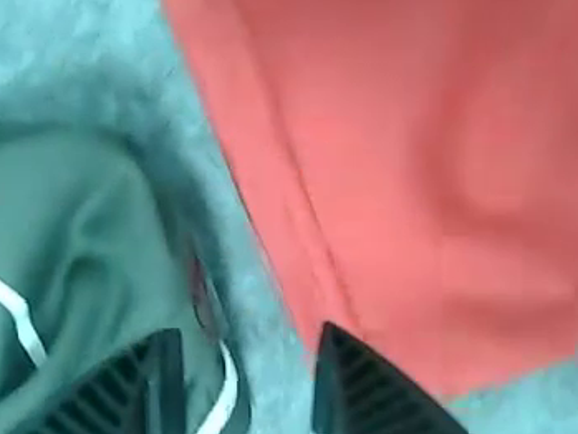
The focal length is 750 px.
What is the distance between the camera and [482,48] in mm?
209

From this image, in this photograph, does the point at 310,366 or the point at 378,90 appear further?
the point at 310,366

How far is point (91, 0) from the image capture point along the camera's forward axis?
218 mm

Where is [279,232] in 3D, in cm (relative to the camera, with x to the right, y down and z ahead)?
(-0.3, 0.5, 22.4)

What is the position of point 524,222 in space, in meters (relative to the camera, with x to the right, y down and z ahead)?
(0.066, 0.002, 0.217)

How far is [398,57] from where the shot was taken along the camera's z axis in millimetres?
210

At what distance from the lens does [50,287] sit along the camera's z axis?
208mm

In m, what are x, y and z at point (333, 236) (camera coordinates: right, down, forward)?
(0.013, 0.006, 0.222)

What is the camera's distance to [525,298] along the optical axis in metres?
0.22

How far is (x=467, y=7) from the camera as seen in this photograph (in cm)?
20.7

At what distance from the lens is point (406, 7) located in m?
0.21

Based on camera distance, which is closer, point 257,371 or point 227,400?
point 227,400

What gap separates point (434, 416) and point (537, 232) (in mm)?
124

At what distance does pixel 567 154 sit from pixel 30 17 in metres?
0.16

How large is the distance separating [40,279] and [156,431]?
0.338 ft

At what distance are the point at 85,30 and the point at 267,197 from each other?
0.243 ft

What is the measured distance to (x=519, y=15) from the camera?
0.681ft

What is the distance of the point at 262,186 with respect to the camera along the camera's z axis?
0.727 feet

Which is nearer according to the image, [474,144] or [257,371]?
[474,144]

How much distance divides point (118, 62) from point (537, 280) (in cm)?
13.7

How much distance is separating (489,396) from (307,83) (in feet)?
0.36
